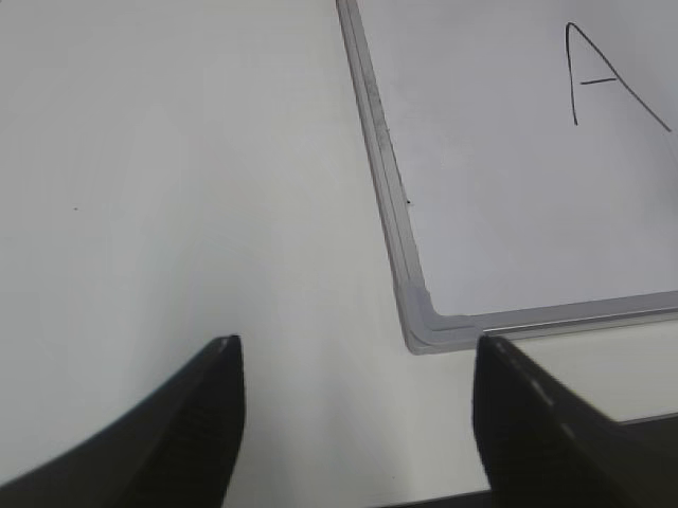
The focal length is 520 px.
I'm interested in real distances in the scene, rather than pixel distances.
point-to-point distance the point at (288, 101)–the point at (207, 245): 16.2cm
the point at (287, 82) → the point at (422, 89) length: 12.5cm
depth to the point at (288, 101): 47.5cm
camera range to the point at (462, 326): 35.0cm
the point at (422, 89) depth value: 47.4cm
the point at (154, 300) camera depth: 37.1cm
